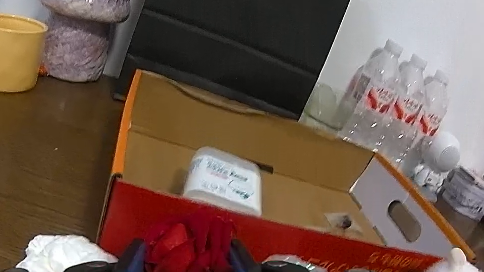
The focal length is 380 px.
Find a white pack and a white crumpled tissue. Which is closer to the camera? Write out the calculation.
White pack: at (224, 178), depth ~ 30.6 cm
White crumpled tissue: at (61, 254), depth ~ 19.5 cm
Compare the depths: 19.5 < 30.6
Closer: white crumpled tissue
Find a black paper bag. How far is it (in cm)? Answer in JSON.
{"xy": [240, 9], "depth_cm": 46.7}
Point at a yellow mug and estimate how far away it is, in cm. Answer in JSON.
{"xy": [3, 59], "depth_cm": 38.8}
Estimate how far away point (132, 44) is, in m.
0.482
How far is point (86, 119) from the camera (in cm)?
42.3
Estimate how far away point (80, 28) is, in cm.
47.9
